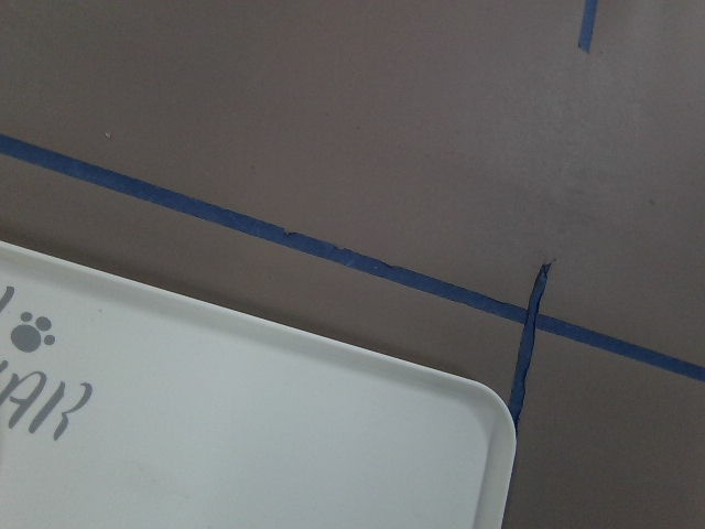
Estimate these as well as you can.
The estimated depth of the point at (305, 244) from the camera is 299 mm.
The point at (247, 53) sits 308 mm from the camera.
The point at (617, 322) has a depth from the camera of 347 mm.
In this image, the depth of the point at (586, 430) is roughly 329 mm.
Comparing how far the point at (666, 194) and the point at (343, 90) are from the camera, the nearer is the point at (343, 90).
